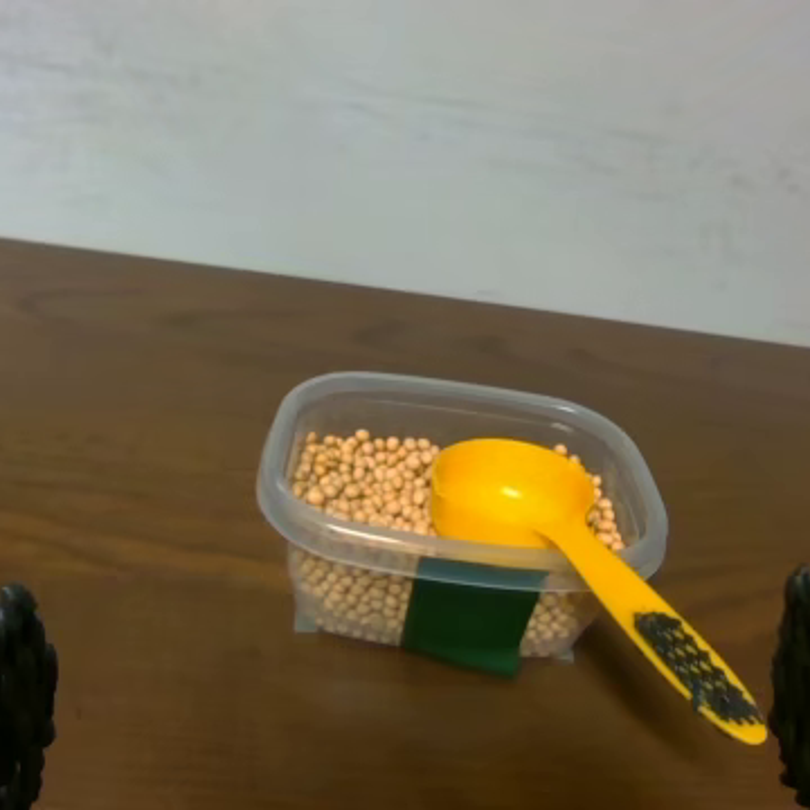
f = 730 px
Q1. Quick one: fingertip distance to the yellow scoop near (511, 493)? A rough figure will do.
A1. The yellow scoop near (511, 493) sits 20 centimeters from the gripper's fingertips.

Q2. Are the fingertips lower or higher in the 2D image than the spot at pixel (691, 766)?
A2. The fingertips are higher in the 2D image.

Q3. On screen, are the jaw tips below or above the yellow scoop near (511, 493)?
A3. In the photo, the jaw tips are below the yellow scoop near (511, 493).

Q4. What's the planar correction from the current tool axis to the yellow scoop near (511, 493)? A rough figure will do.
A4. The in-plane displacement from the gripper axis to the yellow scoop near (511, 493) amounts to 4 centimeters to the right and 8 centimeters down.

